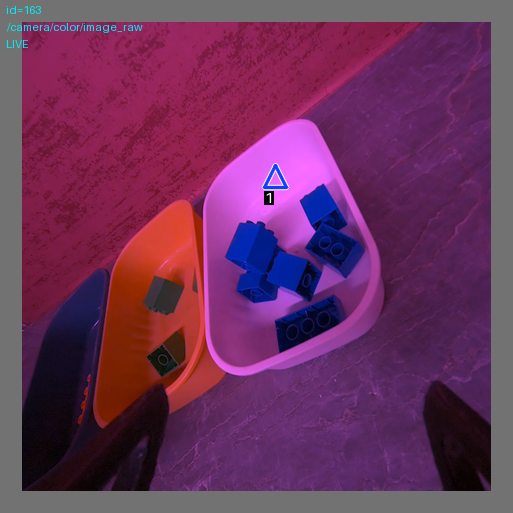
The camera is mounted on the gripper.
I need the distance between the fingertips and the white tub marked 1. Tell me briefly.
30 cm.
